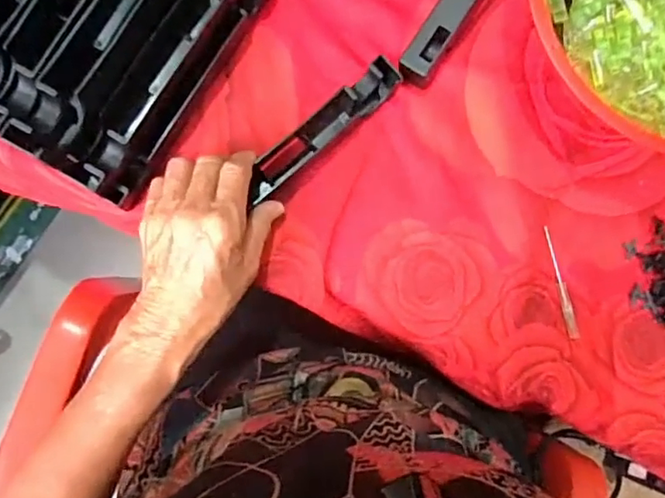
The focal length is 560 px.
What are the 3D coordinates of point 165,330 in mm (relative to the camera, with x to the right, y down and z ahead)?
(-99, 48, 336)

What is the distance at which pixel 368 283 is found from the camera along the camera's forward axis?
1.388ft

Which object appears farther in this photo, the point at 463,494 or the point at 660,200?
the point at 660,200

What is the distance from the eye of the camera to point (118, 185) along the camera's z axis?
0.365 metres

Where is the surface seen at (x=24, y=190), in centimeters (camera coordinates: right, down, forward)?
(-26.6, -5.1, 49.0)

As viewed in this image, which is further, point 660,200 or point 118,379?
point 660,200

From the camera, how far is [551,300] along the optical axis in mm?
443

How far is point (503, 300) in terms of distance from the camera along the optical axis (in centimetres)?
42.9

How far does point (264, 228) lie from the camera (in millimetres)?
378

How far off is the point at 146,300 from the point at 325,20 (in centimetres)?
24.6

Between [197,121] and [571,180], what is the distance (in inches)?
11.60

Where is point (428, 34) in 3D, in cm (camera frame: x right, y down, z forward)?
(6.8, -15.3, 40.3)

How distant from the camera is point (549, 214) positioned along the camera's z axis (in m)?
0.445

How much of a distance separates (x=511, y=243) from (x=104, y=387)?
30.1 cm

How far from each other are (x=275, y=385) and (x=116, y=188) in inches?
6.92

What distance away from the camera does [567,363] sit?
0.439m

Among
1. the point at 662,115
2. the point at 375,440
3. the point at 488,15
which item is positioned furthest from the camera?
the point at 488,15

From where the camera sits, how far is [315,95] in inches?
16.47

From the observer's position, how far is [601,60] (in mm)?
400

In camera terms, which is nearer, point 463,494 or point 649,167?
point 463,494

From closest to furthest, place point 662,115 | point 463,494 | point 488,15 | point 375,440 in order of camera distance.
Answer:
point 463,494, point 375,440, point 662,115, point 488,15

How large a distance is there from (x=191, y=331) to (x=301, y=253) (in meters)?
0.106

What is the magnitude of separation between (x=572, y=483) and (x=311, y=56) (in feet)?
1.316
